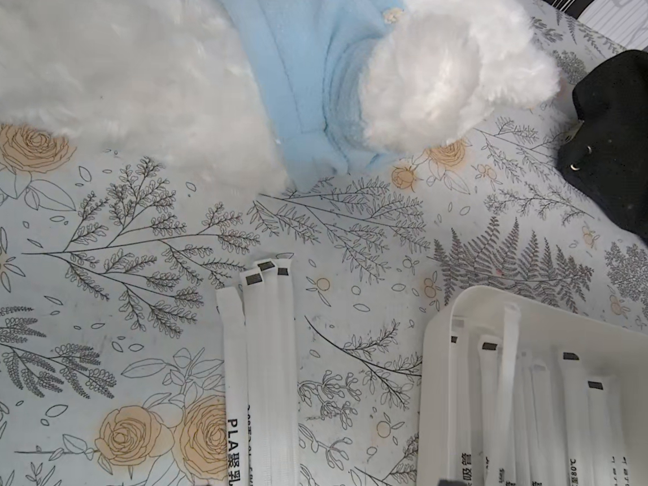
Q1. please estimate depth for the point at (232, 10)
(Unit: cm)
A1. 18.6 cm.

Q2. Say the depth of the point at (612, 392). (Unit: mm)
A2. 275 mm.

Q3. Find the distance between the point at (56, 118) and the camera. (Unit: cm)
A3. 13.0 cm.

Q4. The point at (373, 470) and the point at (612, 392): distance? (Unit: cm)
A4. 19.7 cm.

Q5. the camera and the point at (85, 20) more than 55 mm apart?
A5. Yes.

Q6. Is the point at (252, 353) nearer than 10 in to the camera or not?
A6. Yes.

